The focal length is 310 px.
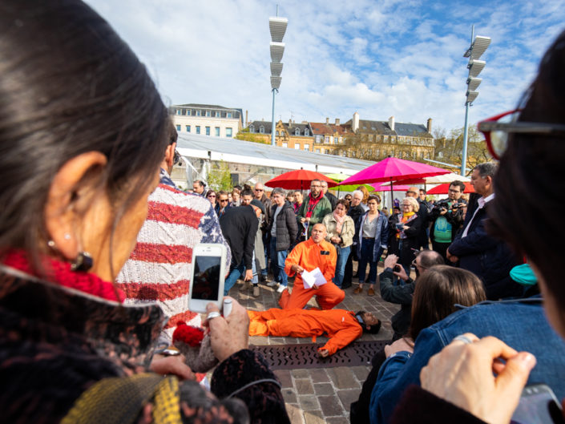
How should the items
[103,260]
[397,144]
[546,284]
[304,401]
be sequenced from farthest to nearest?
[397,144] > [304,401] > [103,260] > [546,284]

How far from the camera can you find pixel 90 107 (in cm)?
56

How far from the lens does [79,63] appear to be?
21.9 inches

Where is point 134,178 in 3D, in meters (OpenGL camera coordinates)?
(-0.34, 0.08, -0.69)

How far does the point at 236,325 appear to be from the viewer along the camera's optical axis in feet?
3.58

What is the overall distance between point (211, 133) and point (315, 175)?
2381 inches

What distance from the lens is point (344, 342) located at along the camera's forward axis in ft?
13.2

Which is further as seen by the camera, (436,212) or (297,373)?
(436,212)

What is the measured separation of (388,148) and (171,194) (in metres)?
45.1

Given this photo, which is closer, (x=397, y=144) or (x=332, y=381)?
(x=332, y=381)

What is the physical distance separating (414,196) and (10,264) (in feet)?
25.2

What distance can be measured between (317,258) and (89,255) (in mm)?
5002

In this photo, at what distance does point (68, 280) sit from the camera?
562 millimetres

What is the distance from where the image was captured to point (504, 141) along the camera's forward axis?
65cm

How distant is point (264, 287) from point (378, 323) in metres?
2.87

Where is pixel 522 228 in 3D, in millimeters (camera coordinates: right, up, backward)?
(440, -31, -562)

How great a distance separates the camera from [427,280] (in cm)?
174

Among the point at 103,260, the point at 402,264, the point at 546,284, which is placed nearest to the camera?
the point at 546,284

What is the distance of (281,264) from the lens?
648cm

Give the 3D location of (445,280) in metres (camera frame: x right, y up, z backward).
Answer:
(0.90, -0.38, -1.70)

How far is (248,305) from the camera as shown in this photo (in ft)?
18.1

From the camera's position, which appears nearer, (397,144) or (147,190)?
(147,190)

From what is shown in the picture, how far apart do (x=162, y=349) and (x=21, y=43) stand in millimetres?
984
